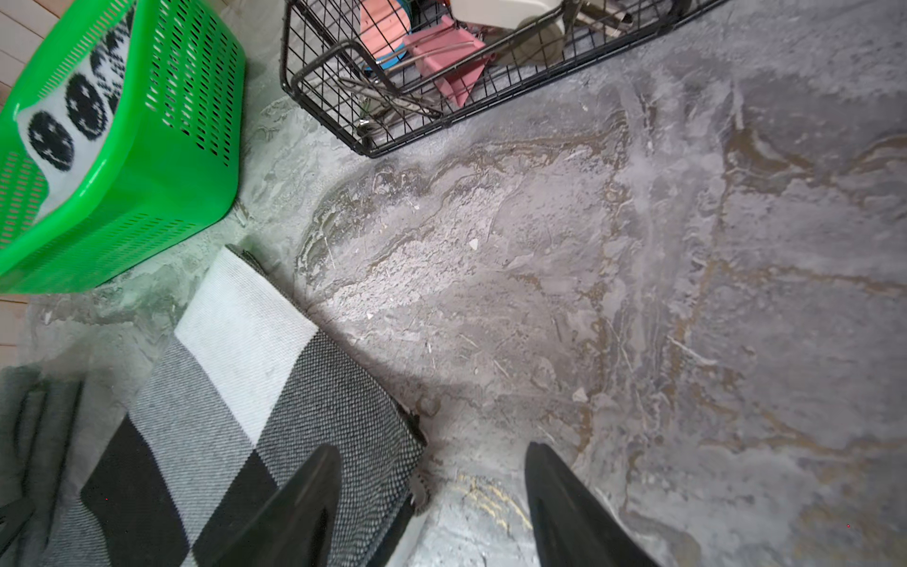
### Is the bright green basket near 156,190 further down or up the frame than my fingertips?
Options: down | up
up

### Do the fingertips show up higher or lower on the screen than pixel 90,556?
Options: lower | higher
higher

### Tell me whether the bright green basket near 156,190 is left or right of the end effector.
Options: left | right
left

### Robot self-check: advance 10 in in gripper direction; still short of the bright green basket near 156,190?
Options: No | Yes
No

